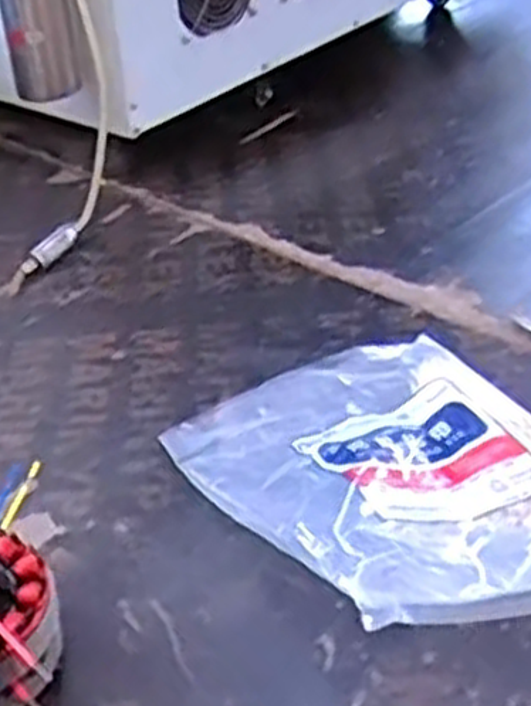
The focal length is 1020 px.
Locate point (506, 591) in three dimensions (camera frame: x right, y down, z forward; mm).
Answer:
(114, 112, 497)

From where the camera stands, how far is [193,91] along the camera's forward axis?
39.41 inches

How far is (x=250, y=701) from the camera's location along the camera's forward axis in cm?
50.5

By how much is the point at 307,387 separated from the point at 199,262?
0.21m

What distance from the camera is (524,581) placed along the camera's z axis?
51.0 centimetres

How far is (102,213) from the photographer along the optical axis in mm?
921

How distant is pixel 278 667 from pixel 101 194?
542mm

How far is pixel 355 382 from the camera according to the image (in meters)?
0.69

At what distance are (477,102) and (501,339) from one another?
505 mm

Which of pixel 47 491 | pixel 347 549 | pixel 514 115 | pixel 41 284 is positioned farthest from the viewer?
pixel 514 115

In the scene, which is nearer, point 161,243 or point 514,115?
point 161,243

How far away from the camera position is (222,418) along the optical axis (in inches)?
26.51

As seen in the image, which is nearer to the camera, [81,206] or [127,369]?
[127,369]

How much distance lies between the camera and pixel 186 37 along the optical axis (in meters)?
0.98

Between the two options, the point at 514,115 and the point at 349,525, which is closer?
the point at 349,525

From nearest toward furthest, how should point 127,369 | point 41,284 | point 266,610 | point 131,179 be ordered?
1. point 266,610
2. point 127,369
3. point 41,284
4. point 131,179

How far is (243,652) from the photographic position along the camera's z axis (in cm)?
53.0

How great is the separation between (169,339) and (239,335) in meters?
0.05

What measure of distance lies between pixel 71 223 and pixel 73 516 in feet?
1.12

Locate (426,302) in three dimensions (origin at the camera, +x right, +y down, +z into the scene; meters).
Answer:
(0.123, -0.039, 0.782)

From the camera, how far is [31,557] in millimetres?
503

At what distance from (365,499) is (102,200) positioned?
48.9 centimetres

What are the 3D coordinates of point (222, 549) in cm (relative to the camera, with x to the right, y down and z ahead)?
(-2.5, 11.0, 59.2)
